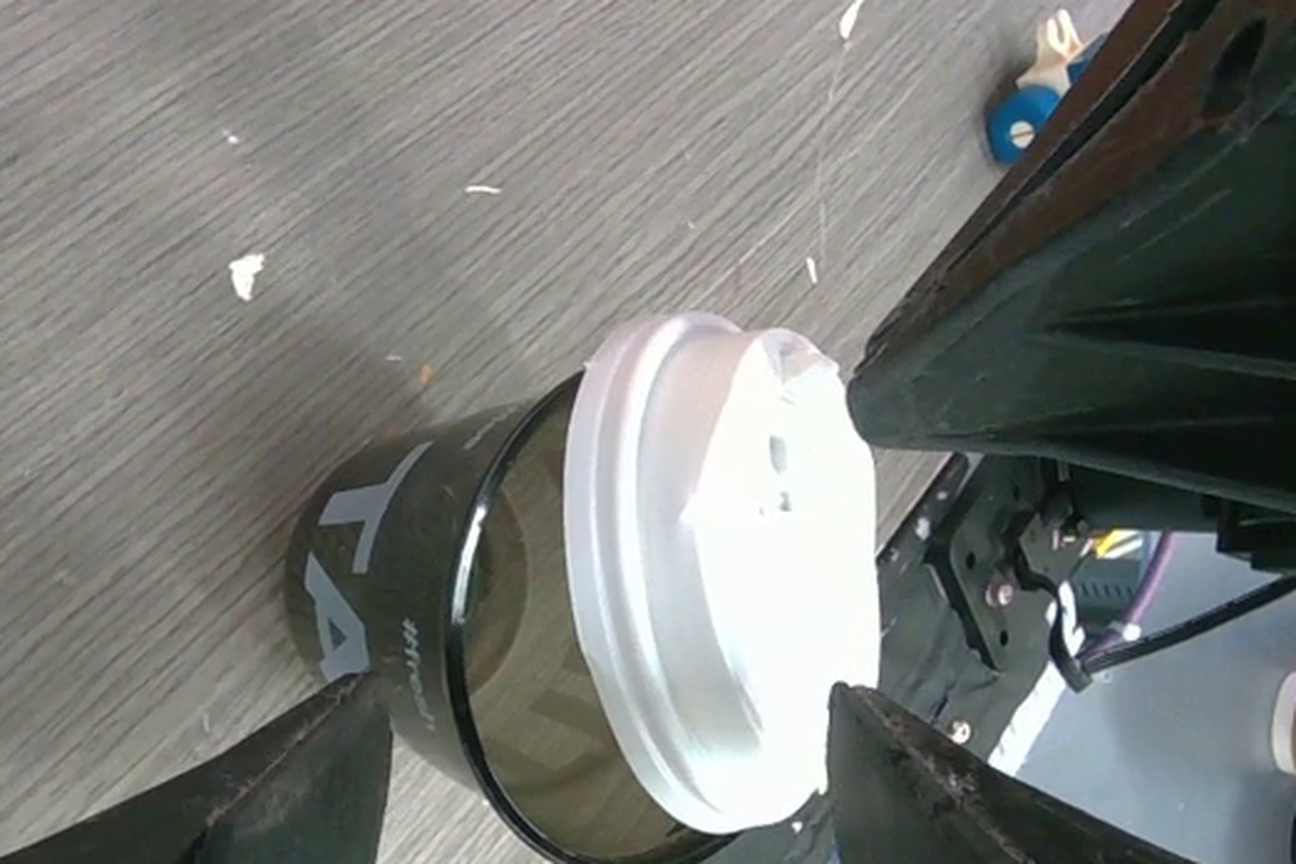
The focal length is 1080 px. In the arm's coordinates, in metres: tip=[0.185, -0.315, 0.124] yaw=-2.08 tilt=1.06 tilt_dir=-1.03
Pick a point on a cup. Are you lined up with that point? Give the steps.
Cup: at (582, 559)
Going straight down, the gripper lands at: (537, 690)
Offset right in the picture ≈ 0.000 m
Offset up in the picture ≈ 0.019 m
Picture right, in the arm's axes = (cos(yaw), sin(yaw)) = (cos(-2.08), sin(-2.08)) = (-0.487, -0.873)
Picture up, in the arm's axes = (-sin(yaw), cos(yaw)) = (0.873, -0.487)
Move = offset right * picture right + offset up * picture up = 0.000 * (-0.487, -0.873) + 0.019 * (0.873, -0.487) = (0.017, -0.009) m
Target = tip + move = (0.185, -0.315) + (0.017, -0.009) = (0.202, -0.324) m
Distance to move = sqrt(0.017^2 + (-0.009)^2) = 0.019 m
Lined up (within 0.02 m)? 0.019 < 0.02, so yes
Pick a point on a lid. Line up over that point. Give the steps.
Lid: at (721, 517)
Going straight down, the gripper lands at: (537, 690)
Offset right in the picture ≈ 0.015 m
Offset up in the picture ≈ 0.025 m
Picture right, in the arm's axes = (cos(yaw), sin(yaw)) = (cos(-2.08), sin(-2.08)) = (-0.487, -0.873)
Picture up, in the arm's axes = (-sin(yaw), cos(yaw)) = (0.873, -0.487)
Move = offset right * picture right + offset up * picture up = 0.015 * (-0.487, -0.873) + 0.025 * (0.873, -0.487) = (0.015, -0.025) m
Target = tip + move = (0.185, -0.315) + (0.015, -0.025) = (0.200, -0.340) m
Distance to move = sqrt(0.015^2 + (-0.025)^2) = 0.029 m
Lined up before the move (within 0.02 m)? 0.029 >= 0.02, so no
